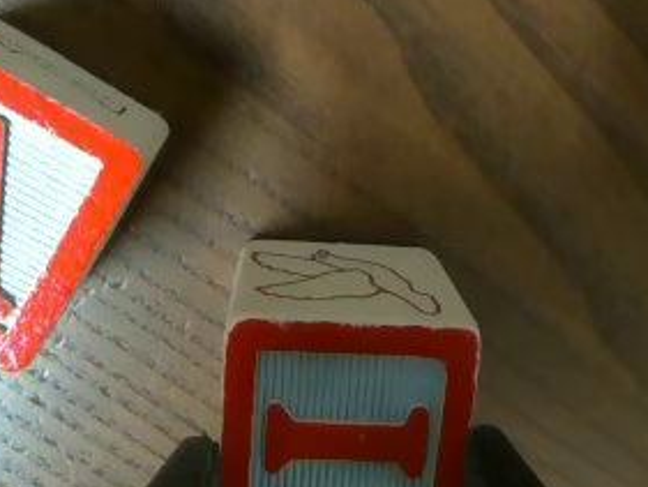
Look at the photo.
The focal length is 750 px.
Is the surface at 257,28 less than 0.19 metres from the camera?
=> Yes.
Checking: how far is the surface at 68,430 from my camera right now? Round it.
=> 0.12 metres.
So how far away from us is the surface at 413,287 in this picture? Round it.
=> 0.10 metres.
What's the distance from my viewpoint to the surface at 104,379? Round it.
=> 0.12 metres.
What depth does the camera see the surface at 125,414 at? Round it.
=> 0.12 metres.
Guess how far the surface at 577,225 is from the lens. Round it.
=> 0.12 metres.
